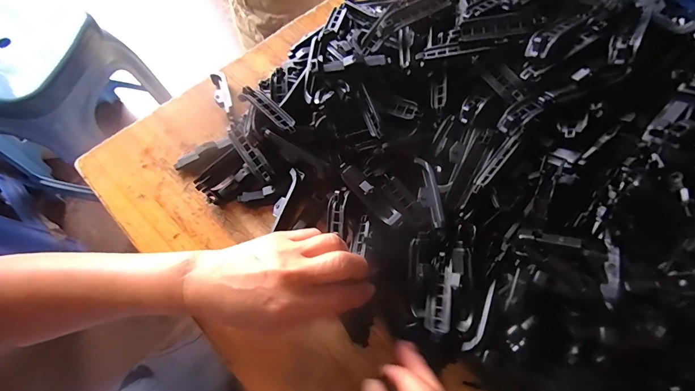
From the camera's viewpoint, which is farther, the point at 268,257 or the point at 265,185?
the point at 265,185

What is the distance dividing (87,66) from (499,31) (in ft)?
2.895

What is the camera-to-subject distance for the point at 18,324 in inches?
10.14

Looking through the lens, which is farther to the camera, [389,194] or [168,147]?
[168,147]

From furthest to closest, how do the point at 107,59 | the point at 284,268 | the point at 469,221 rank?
1. the point at 107,59
2. the point at 469,221
3. the point at 284,268

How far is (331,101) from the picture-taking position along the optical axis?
340 mm

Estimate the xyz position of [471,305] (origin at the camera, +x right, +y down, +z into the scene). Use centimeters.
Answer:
(10.3, 9.1, 28.6)

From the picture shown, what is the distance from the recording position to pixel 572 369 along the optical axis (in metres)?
0.262

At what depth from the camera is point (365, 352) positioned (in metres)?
0.292

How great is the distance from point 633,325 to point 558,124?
0.481 feet

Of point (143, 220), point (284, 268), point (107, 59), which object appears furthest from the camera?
point (107, 59)

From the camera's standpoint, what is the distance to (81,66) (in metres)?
0.772

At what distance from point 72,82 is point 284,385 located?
0.841 meters

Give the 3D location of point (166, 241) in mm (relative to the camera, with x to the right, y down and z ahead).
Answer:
(-170, 43, 325)

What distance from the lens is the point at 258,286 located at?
239 millimetres

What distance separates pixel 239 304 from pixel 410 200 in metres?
0.167

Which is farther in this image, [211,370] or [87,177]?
[211,370]

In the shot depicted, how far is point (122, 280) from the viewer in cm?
25.4

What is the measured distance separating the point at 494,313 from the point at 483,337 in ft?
0.068

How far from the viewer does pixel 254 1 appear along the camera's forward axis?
0.760 m

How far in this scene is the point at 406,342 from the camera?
0.284m

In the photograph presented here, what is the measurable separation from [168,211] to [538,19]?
0.365 meters

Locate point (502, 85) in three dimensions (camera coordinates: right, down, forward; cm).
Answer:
(12.9, -9.2, 28.8)
